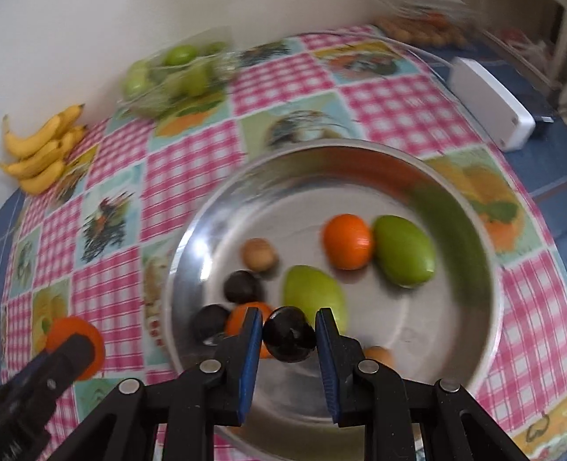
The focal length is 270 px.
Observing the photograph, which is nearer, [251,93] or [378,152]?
[378,152]

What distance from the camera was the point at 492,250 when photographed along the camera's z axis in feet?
0.457

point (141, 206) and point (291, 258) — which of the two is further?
point (141, 206)

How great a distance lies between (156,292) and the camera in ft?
0.721

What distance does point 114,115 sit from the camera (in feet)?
1.336

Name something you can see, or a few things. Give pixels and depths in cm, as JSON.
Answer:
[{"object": "bowl", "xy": [447, 197], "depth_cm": 16.6}, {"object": "plum", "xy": [289, 339], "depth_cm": 11.1}]

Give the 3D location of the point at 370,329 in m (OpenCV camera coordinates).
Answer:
(0.059, 0.067, 0.169)

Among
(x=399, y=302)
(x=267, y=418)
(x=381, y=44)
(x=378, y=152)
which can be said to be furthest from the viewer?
(x=381, y=44)

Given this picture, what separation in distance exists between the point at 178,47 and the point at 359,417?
0.447 metres

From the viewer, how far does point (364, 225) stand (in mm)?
170

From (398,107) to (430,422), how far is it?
28.3 cm

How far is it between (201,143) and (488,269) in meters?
0.298

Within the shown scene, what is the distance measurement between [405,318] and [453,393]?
114 mm

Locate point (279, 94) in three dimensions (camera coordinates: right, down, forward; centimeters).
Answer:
(-0.5, -16.2, 29.5)

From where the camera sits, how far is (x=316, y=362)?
168 mm

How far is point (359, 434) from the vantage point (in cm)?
13.0

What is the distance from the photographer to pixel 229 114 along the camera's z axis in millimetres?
298

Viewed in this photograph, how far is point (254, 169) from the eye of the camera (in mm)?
211
